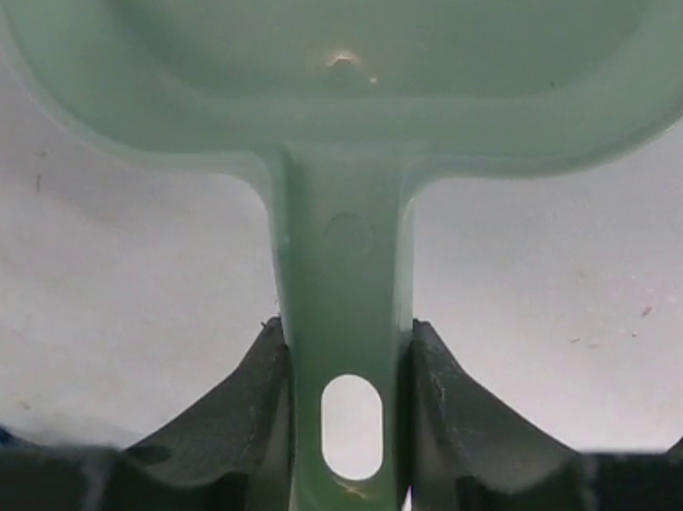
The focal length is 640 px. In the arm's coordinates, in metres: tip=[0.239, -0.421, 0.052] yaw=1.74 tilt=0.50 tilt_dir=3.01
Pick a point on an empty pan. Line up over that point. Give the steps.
Empty pan: pixel (374, 4)
Going straight down, the gripper lands at: (354, 329)
Gap right in the image ≈ 0.010 m
Gap up in the image ≈ 0.070 m
Image right, in the arm's axes = (cos(yaw), sin(yaw)) = (cos(1.74), sin(1.74)) = (-0.168, 0.986)
Image up, in the arm's axes = (-sin(yaw), cos(yaw)) = (-0.986, -0.168)
Move = gap right * image right + gap up * image up = 0.010 * (-0.168, 0.986) + 0.070 * (-0.986, -0.168) = (-0.071, -0.002) m
New position = tip + move = (0.239, -0.421) + (-0.071, -0.002) = (0.168, -0.423) m
Length of the move = sqrt((-0.071)^2 + (-0.002)^2) = 0.071 m
Already lined up (within 0.02 m)? 0.071 >= 0.02, so no
